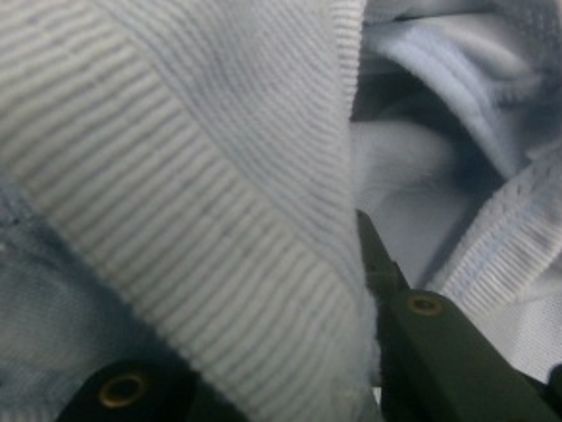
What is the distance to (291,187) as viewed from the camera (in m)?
0.071

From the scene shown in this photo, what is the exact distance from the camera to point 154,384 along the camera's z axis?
60mm

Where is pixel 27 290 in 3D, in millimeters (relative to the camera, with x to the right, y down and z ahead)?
(-48, 15, 78)

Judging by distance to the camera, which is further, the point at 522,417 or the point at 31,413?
the point at 31,413

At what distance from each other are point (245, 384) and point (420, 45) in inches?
4.20

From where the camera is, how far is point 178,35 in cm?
6.1

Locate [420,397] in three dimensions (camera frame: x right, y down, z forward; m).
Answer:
(0.021, 0.028, 0.062)

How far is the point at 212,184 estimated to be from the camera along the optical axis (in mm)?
60

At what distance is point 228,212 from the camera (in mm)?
61

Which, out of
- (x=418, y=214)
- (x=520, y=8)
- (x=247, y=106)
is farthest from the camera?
(x=418, y=214)

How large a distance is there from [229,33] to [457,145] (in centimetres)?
10.0

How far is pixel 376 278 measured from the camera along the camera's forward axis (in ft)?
0.264

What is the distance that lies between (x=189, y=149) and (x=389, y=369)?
1.96 inches

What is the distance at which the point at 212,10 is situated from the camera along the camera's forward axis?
2.56 inches

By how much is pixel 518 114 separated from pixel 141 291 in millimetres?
119

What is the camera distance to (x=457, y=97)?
12.1 cm

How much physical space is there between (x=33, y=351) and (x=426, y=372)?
0.228 feet

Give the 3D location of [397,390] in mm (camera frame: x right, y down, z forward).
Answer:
(20, 30, 70)

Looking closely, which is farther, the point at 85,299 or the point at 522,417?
the point at 85,299

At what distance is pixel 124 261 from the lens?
2.18 inches

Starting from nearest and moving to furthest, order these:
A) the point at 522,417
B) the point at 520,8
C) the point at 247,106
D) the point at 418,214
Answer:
the point at 522,417, the point at 247,106, the point at 520,8, the point at 418,214

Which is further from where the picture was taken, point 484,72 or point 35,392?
point 484,72
